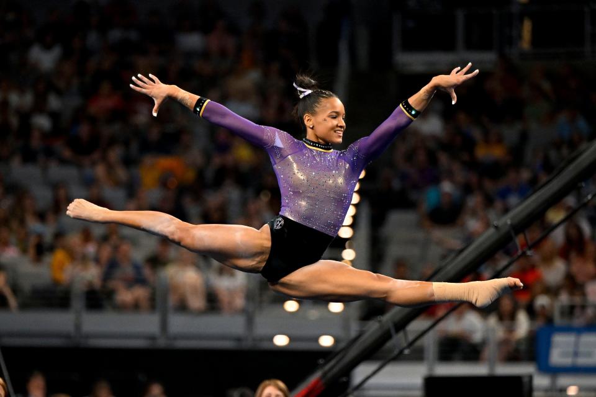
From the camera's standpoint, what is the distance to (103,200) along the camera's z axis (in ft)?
71.3

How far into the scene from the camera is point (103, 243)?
20.5 metres

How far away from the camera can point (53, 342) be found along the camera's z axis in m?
19.7

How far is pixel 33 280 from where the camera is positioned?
807 inches

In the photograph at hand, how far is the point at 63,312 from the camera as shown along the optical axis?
779 inches

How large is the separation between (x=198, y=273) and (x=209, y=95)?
6544 mm

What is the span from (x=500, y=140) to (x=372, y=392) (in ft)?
20.9

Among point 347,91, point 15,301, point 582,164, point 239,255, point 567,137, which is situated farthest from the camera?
point 347,91

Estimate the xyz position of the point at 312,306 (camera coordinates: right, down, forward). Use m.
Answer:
(0.14, 1.07, 19.64)

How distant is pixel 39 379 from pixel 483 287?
782 centimetres

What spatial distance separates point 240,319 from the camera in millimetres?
19422

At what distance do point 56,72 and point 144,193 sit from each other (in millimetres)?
5403

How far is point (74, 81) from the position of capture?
26531 mm

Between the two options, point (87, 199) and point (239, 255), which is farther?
point (87, 199)

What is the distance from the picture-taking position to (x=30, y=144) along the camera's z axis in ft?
79.9

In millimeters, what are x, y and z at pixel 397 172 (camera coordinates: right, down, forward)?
(1202, -311, 23844)

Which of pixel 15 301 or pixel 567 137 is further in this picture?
pixel 567 137

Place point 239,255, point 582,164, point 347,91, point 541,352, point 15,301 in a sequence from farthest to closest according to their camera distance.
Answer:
point 347,91 > point 15,301 > point 541,352 > point 582,164 > point 239,255

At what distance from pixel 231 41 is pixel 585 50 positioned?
5072 mm

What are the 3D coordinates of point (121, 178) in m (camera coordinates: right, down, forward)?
(-2.07, -0.24, 23.23)

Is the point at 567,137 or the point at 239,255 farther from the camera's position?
the point at 567,137

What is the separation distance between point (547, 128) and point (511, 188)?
243cm

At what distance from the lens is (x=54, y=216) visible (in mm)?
21953
